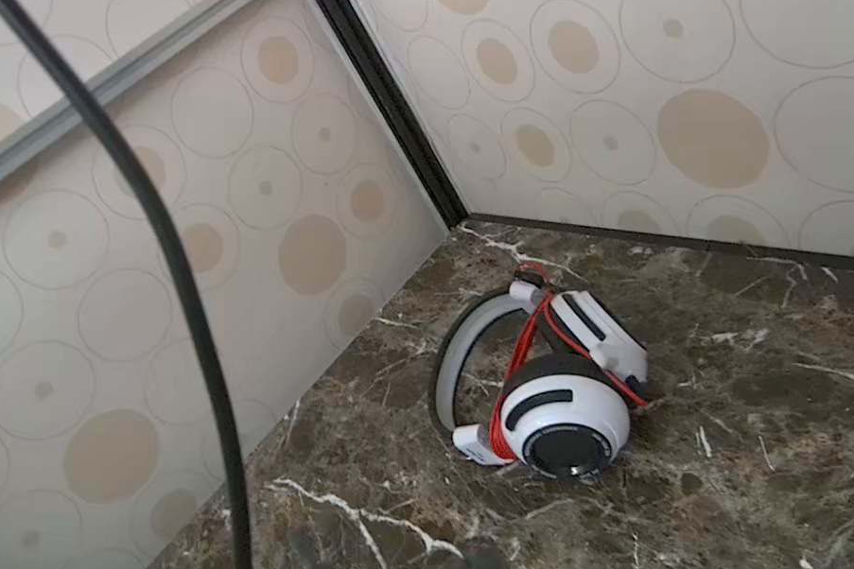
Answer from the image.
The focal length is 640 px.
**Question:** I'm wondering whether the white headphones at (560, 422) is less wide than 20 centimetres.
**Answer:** yes

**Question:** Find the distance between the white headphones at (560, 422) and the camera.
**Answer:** Close to 46.5 centimetres.

